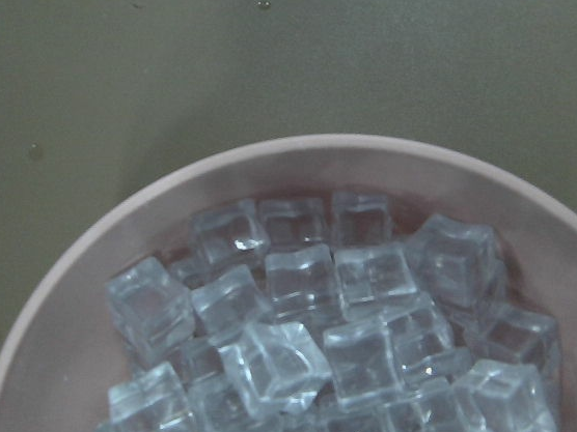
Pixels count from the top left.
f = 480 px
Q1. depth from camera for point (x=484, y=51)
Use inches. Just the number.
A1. 8.6

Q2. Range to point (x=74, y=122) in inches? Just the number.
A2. 9.1

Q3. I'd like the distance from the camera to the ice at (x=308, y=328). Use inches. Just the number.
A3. 6.3

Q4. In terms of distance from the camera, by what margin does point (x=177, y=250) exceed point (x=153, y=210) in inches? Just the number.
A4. 1.1

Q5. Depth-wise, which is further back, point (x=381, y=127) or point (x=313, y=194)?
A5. point (x=381, y=127)

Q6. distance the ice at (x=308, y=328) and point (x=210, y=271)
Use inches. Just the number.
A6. 1.5

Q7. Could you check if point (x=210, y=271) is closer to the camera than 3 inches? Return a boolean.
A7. False

